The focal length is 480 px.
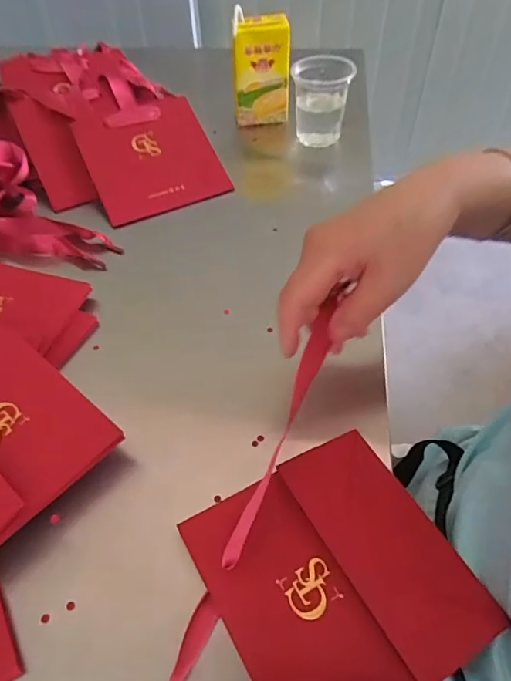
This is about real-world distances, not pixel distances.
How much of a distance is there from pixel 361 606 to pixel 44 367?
0.874 ft

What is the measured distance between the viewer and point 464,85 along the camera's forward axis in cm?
45.2

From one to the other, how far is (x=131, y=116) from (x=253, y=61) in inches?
6.36

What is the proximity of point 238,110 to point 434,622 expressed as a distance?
59.0 centimetres

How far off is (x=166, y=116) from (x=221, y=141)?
0.341 feet

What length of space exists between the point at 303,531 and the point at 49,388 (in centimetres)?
20.1

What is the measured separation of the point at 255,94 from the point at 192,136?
0.117 m

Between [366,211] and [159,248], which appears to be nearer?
[366,211]

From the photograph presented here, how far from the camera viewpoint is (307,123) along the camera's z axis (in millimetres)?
598

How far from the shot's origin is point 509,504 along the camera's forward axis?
26.1 centimetres

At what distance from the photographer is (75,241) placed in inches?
19.30

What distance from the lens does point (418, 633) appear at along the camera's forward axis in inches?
9.91

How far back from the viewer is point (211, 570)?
27.5cm

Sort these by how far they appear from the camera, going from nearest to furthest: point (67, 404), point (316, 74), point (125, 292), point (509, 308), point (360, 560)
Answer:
point (360, 560), point (67, 404), point (125, 292), point (316, 74), point (509, 308)

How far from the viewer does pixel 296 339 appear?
12.39 inches

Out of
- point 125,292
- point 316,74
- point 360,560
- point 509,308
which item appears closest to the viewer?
point 360,560

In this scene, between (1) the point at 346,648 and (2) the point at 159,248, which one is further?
(2) the point at 159,248

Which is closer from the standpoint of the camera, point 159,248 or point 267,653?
point 267,653

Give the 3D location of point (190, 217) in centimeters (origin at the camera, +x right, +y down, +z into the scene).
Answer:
(-7.1, -13.1, 51.8)

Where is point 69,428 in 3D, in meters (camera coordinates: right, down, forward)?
(-0.126, 0.059, 0.314)

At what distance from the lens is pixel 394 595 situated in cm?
26.7

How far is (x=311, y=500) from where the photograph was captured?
29.7 centimetres

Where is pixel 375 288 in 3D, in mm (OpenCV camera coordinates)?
(72, -31, 294)
